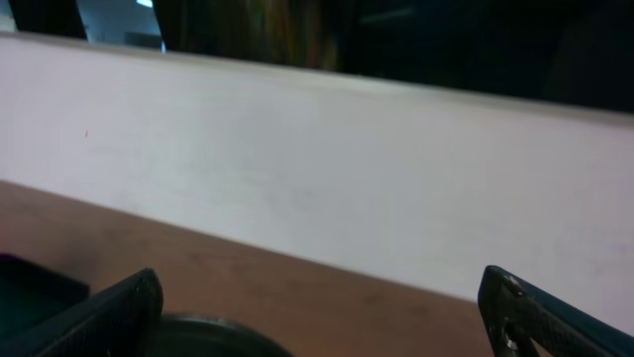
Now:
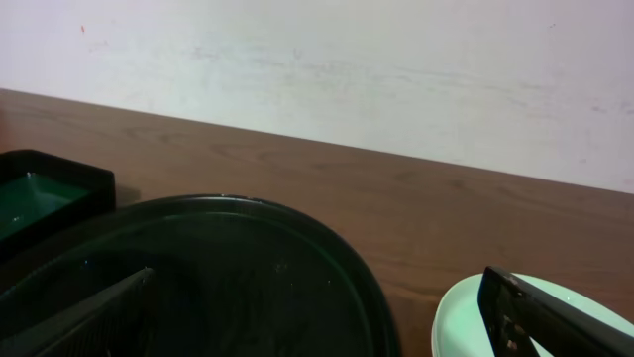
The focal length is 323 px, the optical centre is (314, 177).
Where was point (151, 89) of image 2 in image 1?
[138, 192]
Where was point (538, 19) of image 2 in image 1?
[480, 171]
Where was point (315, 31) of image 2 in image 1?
[297, 160]
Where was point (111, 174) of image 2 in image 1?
[87, 285]
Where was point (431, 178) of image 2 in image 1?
[396, 302]
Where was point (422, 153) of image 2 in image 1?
[389, 274]
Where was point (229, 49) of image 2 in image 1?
[219, 166]
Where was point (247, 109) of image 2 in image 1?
[228, 219]
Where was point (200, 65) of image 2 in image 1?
[190, 177]
